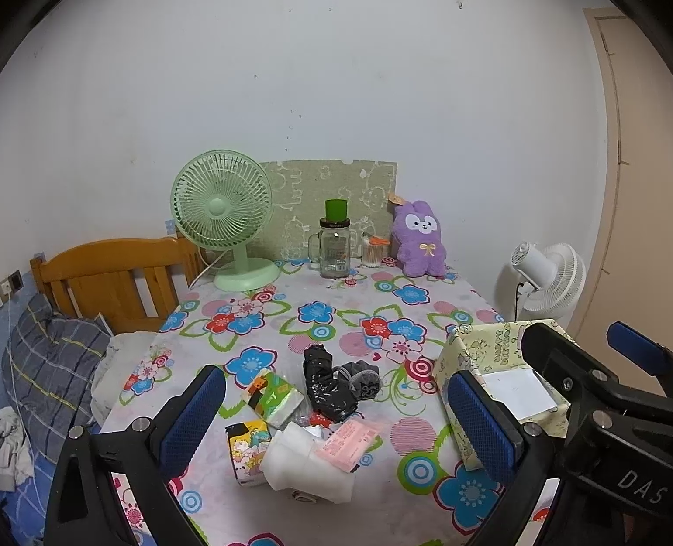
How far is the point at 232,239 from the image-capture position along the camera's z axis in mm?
527

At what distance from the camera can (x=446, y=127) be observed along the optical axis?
2.150 ft

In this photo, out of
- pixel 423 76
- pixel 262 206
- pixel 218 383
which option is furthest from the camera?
pixel 423 76

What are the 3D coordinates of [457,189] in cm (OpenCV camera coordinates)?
(36.9, -25.9, 73.7)

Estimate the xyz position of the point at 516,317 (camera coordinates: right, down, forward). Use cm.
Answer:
(60.9, 13.9, 75.4)

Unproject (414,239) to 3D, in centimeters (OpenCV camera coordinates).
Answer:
(19.8, -8.8, 66.6)

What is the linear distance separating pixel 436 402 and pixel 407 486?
5.13 inches

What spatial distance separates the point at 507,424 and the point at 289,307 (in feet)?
1.63

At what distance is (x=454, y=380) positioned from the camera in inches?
4.03

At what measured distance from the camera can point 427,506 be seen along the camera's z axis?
180 millimetres

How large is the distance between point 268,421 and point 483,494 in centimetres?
25.6

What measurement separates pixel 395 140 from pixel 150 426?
0.77 meters

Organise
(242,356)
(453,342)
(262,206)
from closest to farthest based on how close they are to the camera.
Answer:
(453,342) → (242,356) → (262,206)

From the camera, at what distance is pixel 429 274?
67.9cm

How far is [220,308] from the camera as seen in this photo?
532 millimetres

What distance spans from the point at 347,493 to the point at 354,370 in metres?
0.17

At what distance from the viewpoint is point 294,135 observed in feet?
2.10

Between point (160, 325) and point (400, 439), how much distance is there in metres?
0.86

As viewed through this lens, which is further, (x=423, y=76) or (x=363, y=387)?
(x=423, y=76)

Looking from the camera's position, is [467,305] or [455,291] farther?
[455,291]

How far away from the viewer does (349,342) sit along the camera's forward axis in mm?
435

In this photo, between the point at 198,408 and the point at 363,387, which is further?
the point at 363,387

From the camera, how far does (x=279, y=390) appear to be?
0.926 feet
